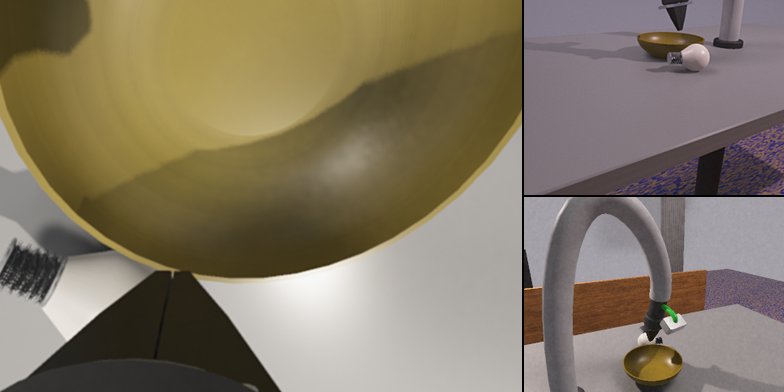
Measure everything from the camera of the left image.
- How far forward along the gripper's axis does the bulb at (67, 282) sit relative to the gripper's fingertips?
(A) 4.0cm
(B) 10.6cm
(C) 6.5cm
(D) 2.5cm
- (A) 4.0cm
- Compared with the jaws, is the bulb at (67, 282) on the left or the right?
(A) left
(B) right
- (A) left
